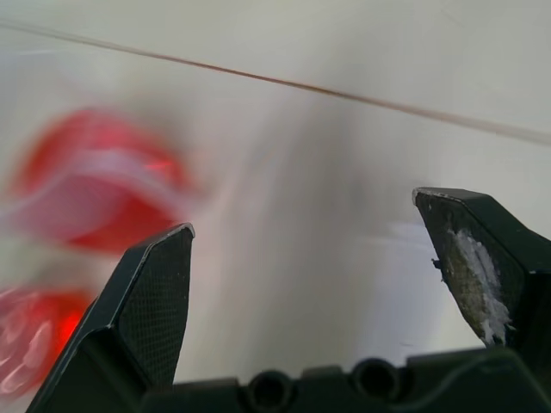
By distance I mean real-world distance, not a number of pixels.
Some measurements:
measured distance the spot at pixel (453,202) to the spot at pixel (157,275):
71 millimeters
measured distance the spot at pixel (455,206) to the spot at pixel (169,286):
70 millimeters
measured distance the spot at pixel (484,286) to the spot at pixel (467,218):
15 millimeters
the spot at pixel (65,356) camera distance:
56 millimeters
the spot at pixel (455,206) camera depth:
78 millimeters
